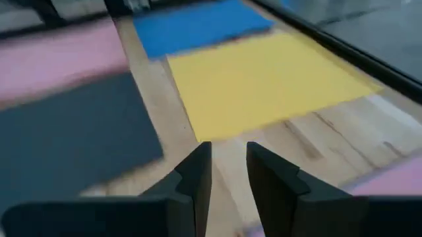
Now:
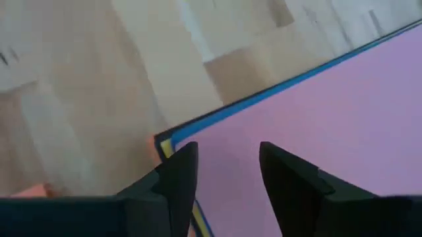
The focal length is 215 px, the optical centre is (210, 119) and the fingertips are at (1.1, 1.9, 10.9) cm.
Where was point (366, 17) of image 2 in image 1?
[383, 147]
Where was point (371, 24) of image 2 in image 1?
[389, 151]
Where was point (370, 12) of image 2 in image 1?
[385, 143]
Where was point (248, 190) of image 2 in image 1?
out of view
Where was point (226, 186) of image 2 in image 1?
out of view
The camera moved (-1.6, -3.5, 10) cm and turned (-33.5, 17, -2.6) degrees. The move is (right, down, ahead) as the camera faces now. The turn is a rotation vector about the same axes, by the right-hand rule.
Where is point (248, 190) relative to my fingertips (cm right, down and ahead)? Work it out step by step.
Match in image 1: out of view, so can't triangulate
Depth ≈ 13.5 cm
Right of the camera = (x - centre x) × depth / focal length = (248 - 210) × 13.5 / 215 = 2.4 cm
Down from the camera = (y - centre y) × depth / focal length = (190 - 119) × 13.5 / 215 = 4.5 cm
From the fingertips = (right, down, depth) - fingertips = (2.4, 4.5, 13.5) - (1.1, 1.9, 10.9) = (1.3, 2.6, 2.6) cm
Between the fingers? no
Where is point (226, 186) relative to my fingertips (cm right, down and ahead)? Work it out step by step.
Match in image 1: out of view, so can't triangulate
Depth ≈ 13.1 cm
Right of the camera = (x - centre x) × depth / focal length = (226 - 210) × 13.1 / 215 = 1.0 cm
Down from the camera = (y - centre y) × depth / focal length = (186 - 119) × 13.1 / 215 = 4.1 cm
From the fingertips = (right, down, depth) - fingertips = (1.0, 4.1, 13.1) - (1.1, 1.9, 10.9) = (-0.1, 2.2, 2.2) cm
Between the fingers? no
